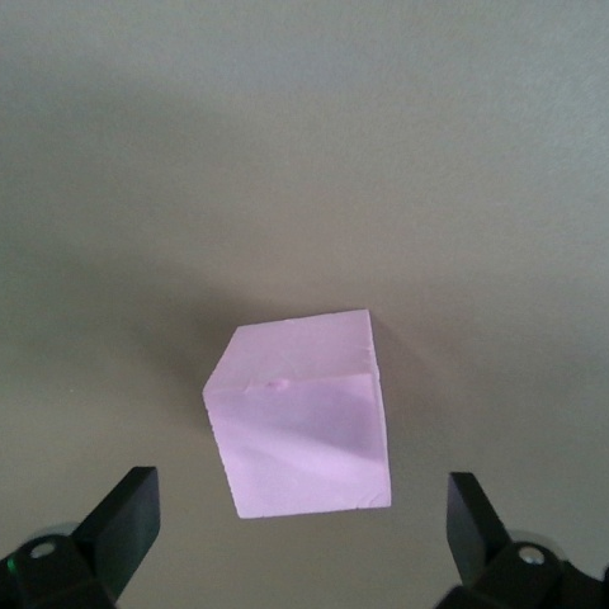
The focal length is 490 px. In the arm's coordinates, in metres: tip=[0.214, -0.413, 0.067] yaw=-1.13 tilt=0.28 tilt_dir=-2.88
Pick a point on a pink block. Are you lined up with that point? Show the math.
Pink block: at (300, 412)
Going straight down, the gripper lands at: (308, 467)
Error right in the image: about -0.001 m
Error up in the image: about 0.023 m
Image right, in the arm's axes = (cos(yaw), sin(yaw)) = (cos(-1.13), sin(-1.13)) = (0.427, -0.904)
Image up, in the arm's axes = (-sin(yaw), cos(yaw)) = (0.904, 0.427)
Move = error right * image right + error up * image up = -0.001 * (0.427, -0.904) + 0.023 * (0.904, 0.427) = (0.020, 0.011) m
Goal = tip + move = (0.214, -0.413) + (0.020, 0.011) = (0.234, -0.402) m
Length of the move = sqrt(0.020^2 + 0.011^2) = 0.023 m
Lined up (within 0.02 m)? 0.023 >= 0.02, so no
